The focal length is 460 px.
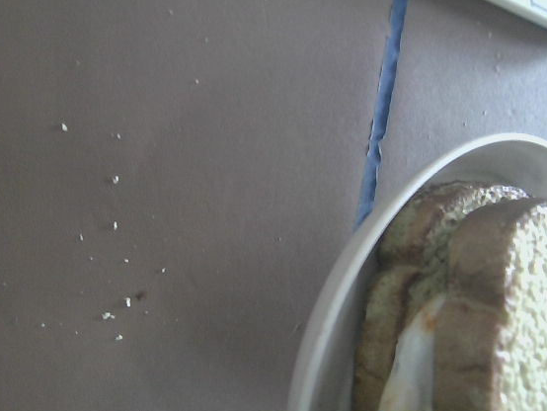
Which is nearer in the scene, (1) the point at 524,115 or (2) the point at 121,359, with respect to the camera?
(2) the point at 121,359

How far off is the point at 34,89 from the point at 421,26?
0.644 feet

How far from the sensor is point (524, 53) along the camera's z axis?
0.29m

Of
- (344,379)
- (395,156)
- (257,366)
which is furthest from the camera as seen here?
(395,156)

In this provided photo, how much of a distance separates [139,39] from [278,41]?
65 mm

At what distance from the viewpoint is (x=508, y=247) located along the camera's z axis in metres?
0.14

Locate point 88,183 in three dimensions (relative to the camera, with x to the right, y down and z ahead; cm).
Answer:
(-7.5, -0.9, 18.3)

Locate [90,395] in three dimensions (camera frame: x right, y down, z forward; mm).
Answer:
(-76, 79, 190)

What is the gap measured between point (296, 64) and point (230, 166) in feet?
0.20

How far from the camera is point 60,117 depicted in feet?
0.58

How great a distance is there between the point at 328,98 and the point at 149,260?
11.6cm

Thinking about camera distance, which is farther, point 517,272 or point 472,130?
point 472,130

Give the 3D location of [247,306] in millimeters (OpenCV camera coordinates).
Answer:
(-12, 48, 218)

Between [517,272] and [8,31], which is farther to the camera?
[8,31]

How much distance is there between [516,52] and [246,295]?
0.731 feet

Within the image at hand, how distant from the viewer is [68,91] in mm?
177

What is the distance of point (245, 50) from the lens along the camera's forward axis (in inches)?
8.19

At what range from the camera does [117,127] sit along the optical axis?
186 mm

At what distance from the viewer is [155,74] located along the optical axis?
0.628 ft

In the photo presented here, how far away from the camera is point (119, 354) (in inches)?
7.62

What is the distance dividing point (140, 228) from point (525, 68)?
25.3 cm

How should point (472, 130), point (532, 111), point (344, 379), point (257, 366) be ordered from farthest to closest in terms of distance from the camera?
point (532, 111), point (472, 130), point (257, 366), point (344, 379)

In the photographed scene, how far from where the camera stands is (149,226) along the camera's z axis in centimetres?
19.5
